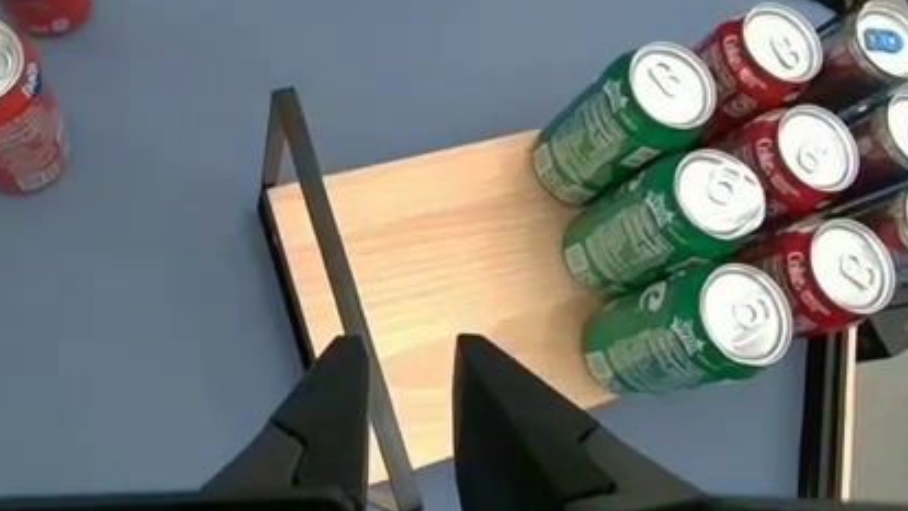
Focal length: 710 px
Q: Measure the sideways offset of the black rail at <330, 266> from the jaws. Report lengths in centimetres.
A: left by 2.0 centimetres
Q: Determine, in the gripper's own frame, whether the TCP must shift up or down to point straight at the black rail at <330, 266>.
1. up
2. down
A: 2. down
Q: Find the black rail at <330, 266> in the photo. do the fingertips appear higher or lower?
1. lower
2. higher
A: 1. lower
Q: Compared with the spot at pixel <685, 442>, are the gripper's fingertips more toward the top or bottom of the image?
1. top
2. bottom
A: 1. top
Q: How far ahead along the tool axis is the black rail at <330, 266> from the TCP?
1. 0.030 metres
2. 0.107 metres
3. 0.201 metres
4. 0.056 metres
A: 3. 0.201 metres
